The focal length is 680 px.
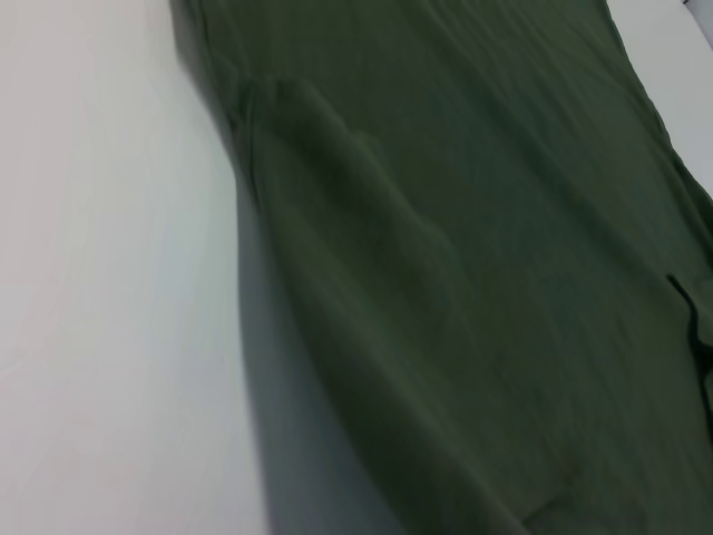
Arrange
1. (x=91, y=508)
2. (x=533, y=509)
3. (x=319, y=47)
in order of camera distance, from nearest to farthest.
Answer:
(x=91, y=508)
(x=533, y=509)
(x=319, y=47)

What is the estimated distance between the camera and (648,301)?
443 mm

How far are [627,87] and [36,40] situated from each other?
1.840 ft

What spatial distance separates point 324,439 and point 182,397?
53mm

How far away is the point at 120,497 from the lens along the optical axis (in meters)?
0.18

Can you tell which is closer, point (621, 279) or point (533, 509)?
point (533, 509)

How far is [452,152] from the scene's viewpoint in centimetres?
38.1

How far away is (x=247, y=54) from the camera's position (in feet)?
0.99

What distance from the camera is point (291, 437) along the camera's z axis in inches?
8.79

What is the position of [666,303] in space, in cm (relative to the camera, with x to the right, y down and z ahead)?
(21.2, 2.1, 45.6)

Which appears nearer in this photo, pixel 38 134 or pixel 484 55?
pixel 38 134

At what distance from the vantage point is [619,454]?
1.109 feet

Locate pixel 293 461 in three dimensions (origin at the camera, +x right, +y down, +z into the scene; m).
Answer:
(-0.018, 0.061, 0.219)

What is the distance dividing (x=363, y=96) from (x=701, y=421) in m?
0.28

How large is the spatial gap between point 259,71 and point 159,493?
0.19 metres

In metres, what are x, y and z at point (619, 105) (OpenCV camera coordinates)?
(0.241, -0.149, 0.610)

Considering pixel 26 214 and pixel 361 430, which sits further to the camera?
pixel 361 430

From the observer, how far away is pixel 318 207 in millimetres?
281

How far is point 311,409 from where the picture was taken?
0.763ft

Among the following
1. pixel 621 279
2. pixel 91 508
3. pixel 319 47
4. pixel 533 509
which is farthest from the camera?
pixel 621 279

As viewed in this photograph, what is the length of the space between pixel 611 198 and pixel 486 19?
0.16 m

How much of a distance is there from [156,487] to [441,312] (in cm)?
14.8

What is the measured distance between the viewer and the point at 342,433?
238 mm
